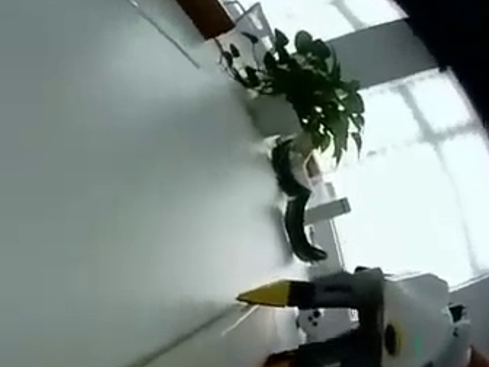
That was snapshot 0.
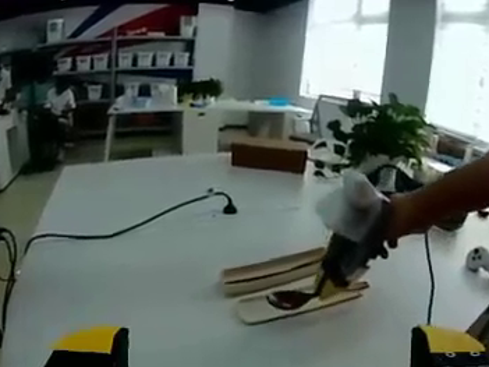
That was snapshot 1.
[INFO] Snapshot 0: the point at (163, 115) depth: 12 inches
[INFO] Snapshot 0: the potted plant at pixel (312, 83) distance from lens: 36 inches
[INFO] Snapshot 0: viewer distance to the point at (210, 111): 19 inches
